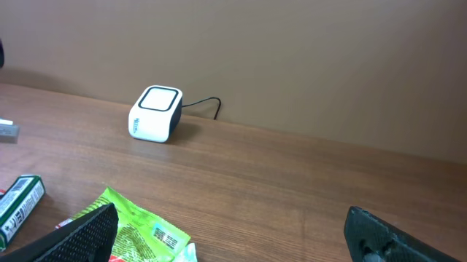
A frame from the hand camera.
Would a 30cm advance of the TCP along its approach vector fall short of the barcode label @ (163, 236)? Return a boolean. false
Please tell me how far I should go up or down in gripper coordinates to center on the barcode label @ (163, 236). 14.7cm down
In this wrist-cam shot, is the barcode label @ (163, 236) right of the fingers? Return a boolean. false
